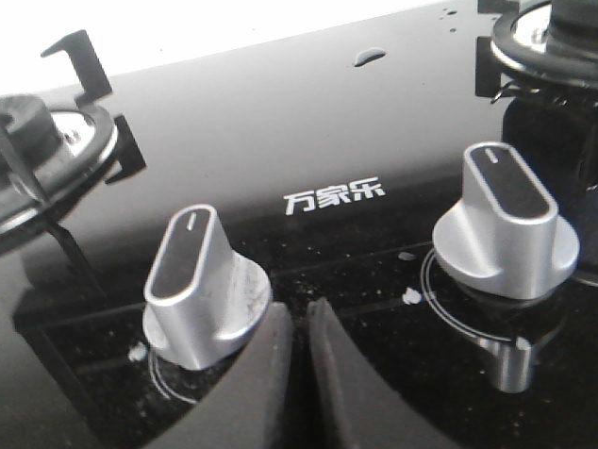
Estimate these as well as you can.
Say the depth of the point at (66, 396). (Unit: cm)
Answer: 16.3 cm.
Say the depth of the point at (575, 126). (Unit: cm)
Answer: 22.6 cm.
Say the depth of the point at (207, 350). (Unit: cm)
Answer: 14.2 cm.
